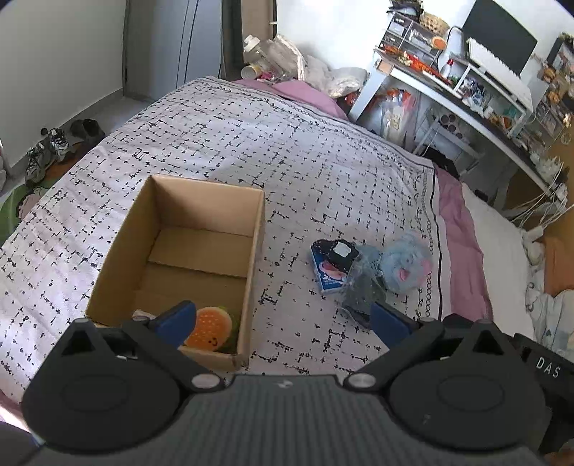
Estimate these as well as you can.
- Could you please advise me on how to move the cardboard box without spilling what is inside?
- Please support it from both sides and keep it level, with the open side facing up.
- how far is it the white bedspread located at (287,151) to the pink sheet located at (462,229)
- The real-world distance between the white bedspread located at (287,151) and the pink sheet located at (462,229) is approximately 17.9in.
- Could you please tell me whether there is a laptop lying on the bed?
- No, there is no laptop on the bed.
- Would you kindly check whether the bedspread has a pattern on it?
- Yes, it does.
